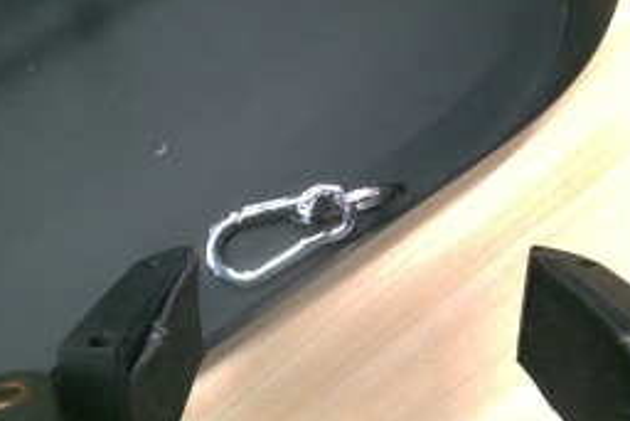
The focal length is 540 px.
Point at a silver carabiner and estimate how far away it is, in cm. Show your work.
Location: (323, 203)
Opposite edges: (209, 265), (365, 187)
Span in the image = √((365 − 209)² + (265 − 187)²) = 174 px
Physical span ≈ 5.6 cm
Distance = focal length × physical span / span in the image = 540 × 5.6 / 174 = 17.4 cm
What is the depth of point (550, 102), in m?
0.158
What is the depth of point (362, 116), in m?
0.176
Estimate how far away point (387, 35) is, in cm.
17.9
